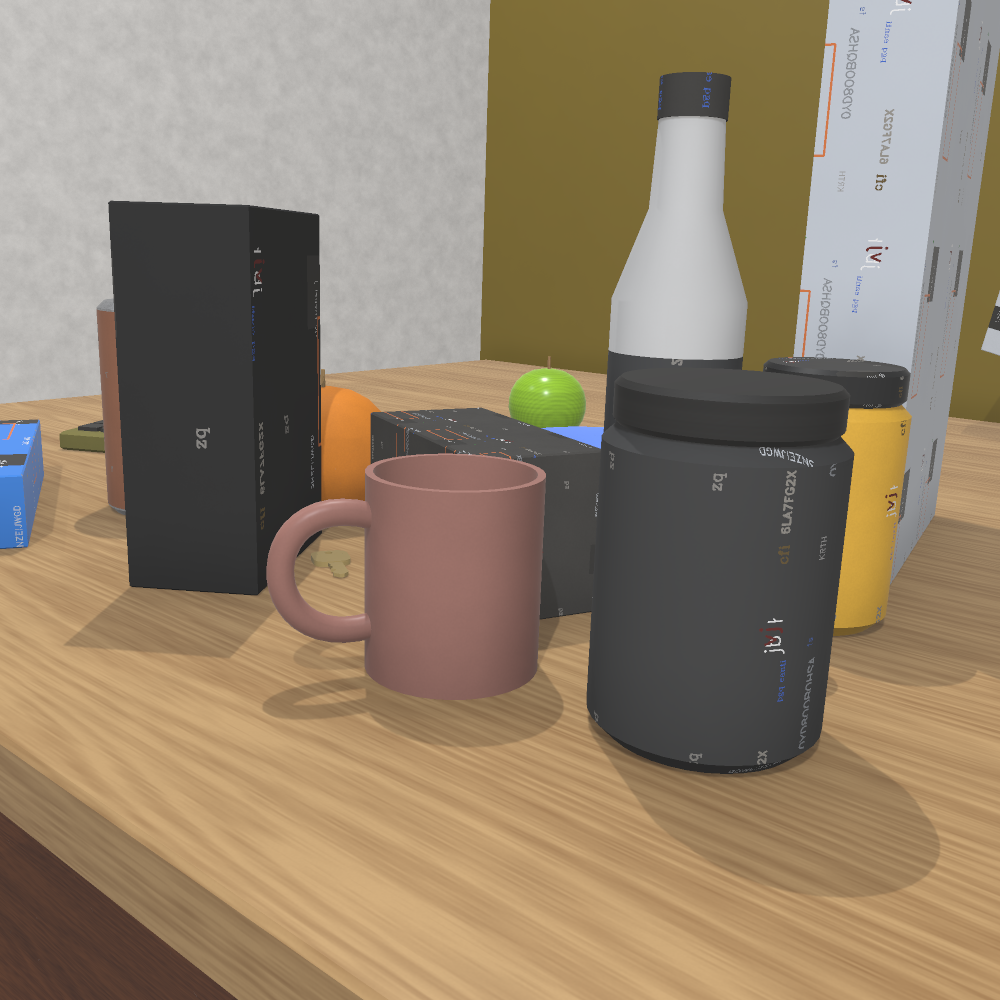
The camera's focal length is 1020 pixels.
Which is farther away in this picture, the mug located at [433, 573] or the key located at [332, 561]? Reply in plain English. -> That would be the key.
Work out how far the box located at [215, 386] is from the camera's viewpoint. Measure in cm. Round it. Reply in plain English. -> About 45 cm.
how far between the mug located at [433, 573] and the jar located at [718, 565]
Measure in cm. Round it. Reply in plain English. -> That's roughly 10 cm.
Could you estimate how far the point at [320, 738] is from the camera in cm? Round it. Reply in plain English. -> 34 cm.
How far is the point at [961, 336] from me, looking through this camera in cm? Round it. Reply in plain English. -> I'd estimate 107 cm.
What depth does the camera see the jar located at [718, 565] at in cm? Round it. Reply in plain English. -> Depth: 30 cm.
The point at [435, 564] vs the point at [194, 567], which is nearer the lens? Reply in plain English. -> Should be the point at [435, 564].
What's the range from the camera to the point at [361, 462] in cm? Round it. Reply in plain English. -> It's about 57 cm away.
